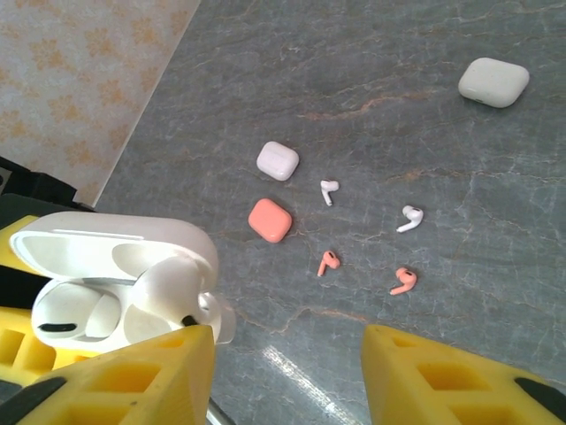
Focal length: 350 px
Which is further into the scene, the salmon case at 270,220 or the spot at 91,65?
spot at 91,65
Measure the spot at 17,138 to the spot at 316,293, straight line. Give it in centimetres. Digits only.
60.9
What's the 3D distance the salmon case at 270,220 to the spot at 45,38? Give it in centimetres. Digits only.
52.9
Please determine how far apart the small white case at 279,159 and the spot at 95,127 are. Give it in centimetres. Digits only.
47.5
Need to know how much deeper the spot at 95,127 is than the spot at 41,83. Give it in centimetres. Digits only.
9.9
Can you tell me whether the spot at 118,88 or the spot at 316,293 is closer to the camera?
spot at 316,293
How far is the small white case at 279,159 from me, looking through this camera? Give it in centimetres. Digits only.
46.1
